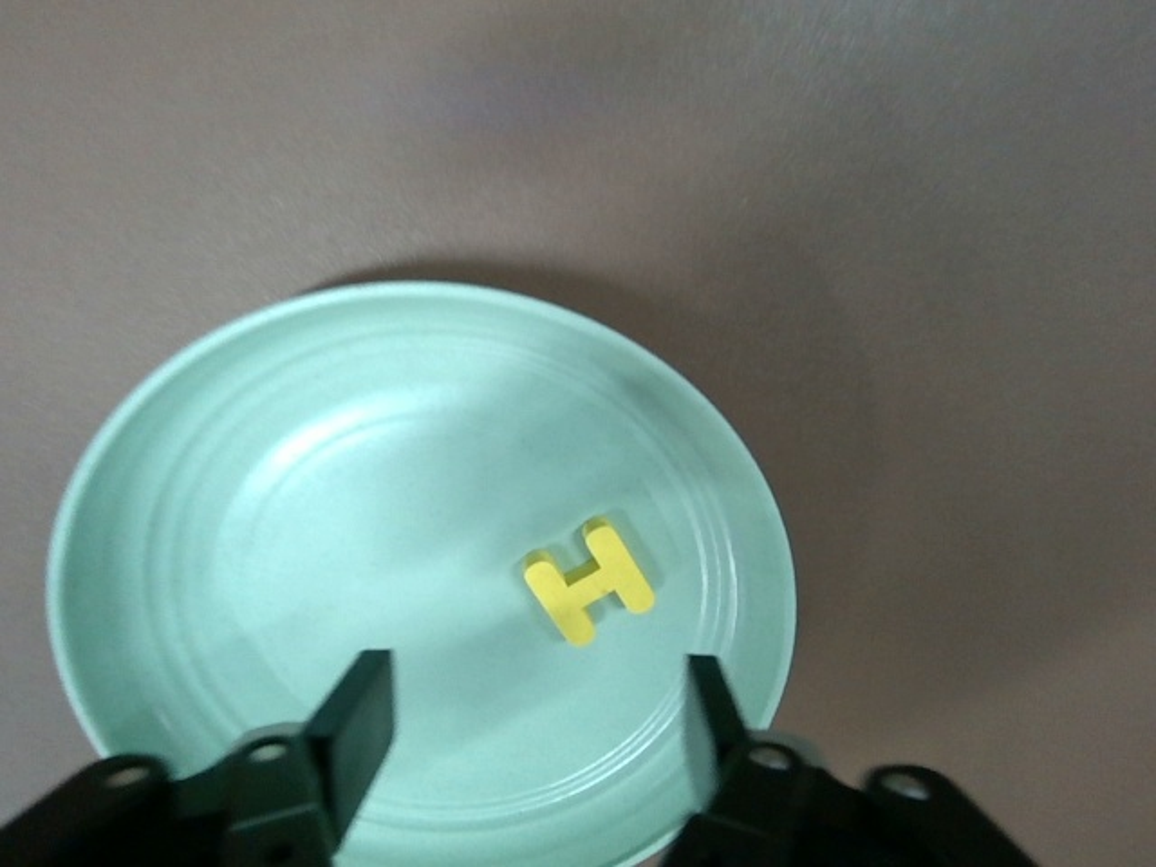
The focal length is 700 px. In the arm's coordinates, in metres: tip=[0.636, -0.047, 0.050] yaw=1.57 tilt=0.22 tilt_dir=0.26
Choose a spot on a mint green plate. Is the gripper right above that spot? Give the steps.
Mint green plate: at (235, 488)
Where the gripper would land: (539, 609)
Offset right in the image ~ -0.085 m
Offset up in the image ~ 0.039 m
Image right, in the arm's axes = (cos(yaw), sin(yaw)) = (cos(1.57), sin(1.57)) = (0.001, 1.000)
Image up, in the arm's axes = (-sin(yaw), cos(yaw)) = (-1.000, 0.001)
Move = offset right * image right + offset up * image up = -0.085 * (0.001, 1.000) + 0.039 * (-1.000, 0.001) = (-0.039, -0.085) m
Target = tip + move = (0.636, -0.047) + (-0.039, -0.085) = (0.597, -0.132) m
Distance to move = sqrt((-0.039)**2 + (-0.085)**2) = 0.094 m
Lined up (within 0.02 m)? 0.094 >= 0.02, so no
